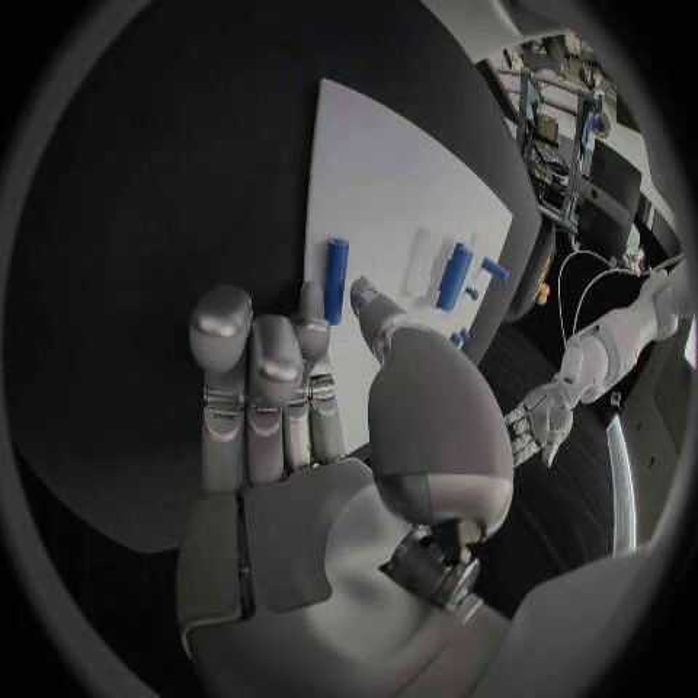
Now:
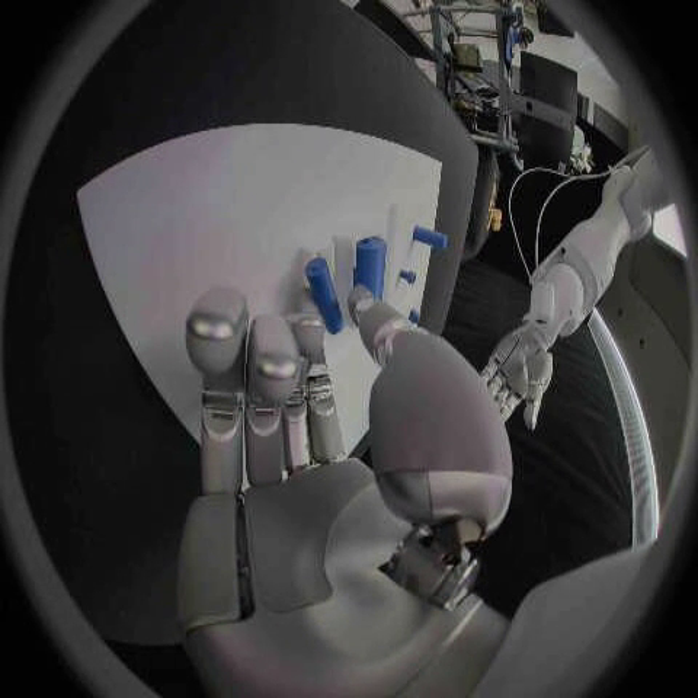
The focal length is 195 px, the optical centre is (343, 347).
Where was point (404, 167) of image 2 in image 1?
[489, 205]
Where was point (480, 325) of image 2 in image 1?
[506, 389]
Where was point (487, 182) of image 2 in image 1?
[543, 253]
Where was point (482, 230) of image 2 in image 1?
[528, 299]
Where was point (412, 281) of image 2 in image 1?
[475, 298]
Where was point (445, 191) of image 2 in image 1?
[510, 240]
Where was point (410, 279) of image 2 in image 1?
[474, 297]
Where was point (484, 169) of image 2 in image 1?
[543, 240]
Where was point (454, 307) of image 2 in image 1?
[486, 363]
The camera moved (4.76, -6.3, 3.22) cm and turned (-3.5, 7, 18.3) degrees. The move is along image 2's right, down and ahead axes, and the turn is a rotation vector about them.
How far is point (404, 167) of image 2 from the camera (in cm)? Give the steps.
Match in image 1: (489, 205)
Lens distortion: too large to triangulate
Depth ≈ 16.6 cm
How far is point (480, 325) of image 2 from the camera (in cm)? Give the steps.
Match in image 1: (506, 389)
Lens distortion: too large to triangulate
Depth ≈ 135.6 cm
